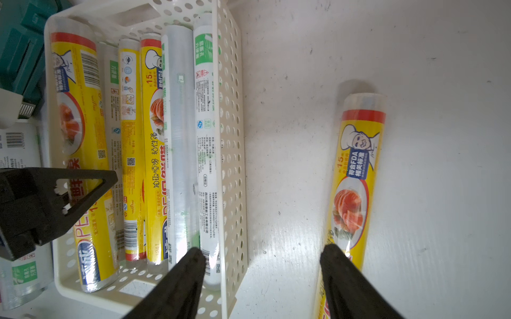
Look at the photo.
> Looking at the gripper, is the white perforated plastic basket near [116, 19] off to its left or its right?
Left
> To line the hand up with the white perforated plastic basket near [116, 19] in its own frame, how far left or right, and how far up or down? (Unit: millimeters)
Left by 184 millimeters; up by 133 millimeters
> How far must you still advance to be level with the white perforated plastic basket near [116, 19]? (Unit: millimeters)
Approximately 214 millimeters
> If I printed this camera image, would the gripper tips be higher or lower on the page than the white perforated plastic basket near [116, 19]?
Lower
